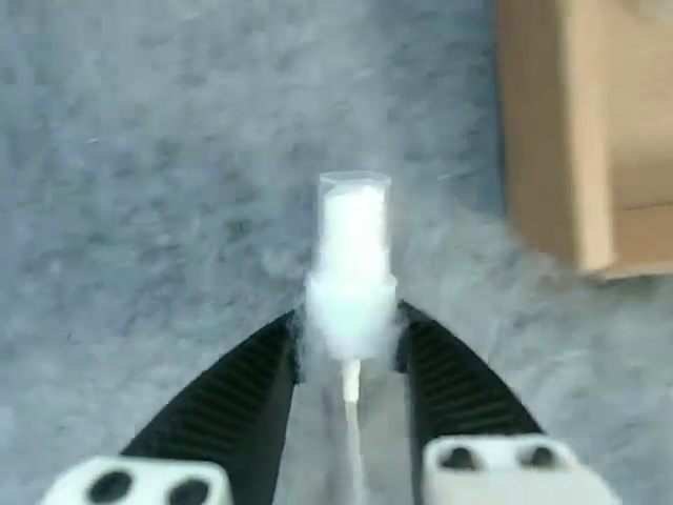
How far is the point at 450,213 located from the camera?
0.121 m

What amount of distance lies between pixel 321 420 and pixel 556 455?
0.075 meters

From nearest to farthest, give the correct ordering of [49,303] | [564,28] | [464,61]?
1. [564,28]
2. [464,61]
3. [49,303]

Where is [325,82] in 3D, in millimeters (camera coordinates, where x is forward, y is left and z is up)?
(114, 2, 40)

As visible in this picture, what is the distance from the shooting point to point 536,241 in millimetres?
100

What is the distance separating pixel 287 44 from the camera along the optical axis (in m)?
0.112

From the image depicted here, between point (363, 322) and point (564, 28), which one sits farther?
point (363, 322)

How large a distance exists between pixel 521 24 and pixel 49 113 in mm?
111

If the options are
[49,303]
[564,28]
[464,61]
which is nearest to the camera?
[564,28]

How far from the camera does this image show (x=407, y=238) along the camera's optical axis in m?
0.123

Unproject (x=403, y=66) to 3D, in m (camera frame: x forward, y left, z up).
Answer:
(0.112, -0.016, 0.043)

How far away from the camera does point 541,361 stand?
13.0 cm

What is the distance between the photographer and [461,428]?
0.283 ft

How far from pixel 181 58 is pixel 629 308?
130mm

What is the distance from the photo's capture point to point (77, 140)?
12.1 centimetres

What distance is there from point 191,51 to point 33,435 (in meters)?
0.123

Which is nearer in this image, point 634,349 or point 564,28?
point 564,28

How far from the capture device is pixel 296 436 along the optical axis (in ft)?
0.462

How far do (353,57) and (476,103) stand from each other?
0.031 meters

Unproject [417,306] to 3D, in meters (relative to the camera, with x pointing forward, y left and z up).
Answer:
(0.127, -0.022, -0.015)

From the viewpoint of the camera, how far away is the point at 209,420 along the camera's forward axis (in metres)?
0.091

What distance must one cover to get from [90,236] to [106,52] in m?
0.047

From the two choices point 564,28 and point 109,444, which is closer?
point 564,28
